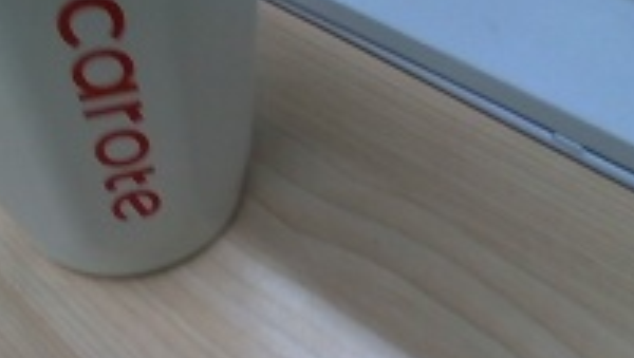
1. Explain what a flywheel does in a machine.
It stores rotational energy and helps keep the machine's speed steady.
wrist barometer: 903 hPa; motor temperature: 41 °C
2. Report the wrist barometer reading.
903 hPa
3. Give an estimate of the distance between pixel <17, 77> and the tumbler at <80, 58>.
about 1.3 centimeters
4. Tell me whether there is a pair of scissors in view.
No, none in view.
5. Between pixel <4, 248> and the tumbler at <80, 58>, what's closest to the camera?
the tumbler at <80, 58>
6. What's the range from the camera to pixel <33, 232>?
about 17.4 centimeters
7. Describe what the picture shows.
A pale cylindrical container with red lettering stands on a light wood-grain surface, near the edge of a flat silvery object.
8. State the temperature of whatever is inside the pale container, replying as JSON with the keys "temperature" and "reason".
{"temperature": null, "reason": "can't tell the temperature from a photo"}
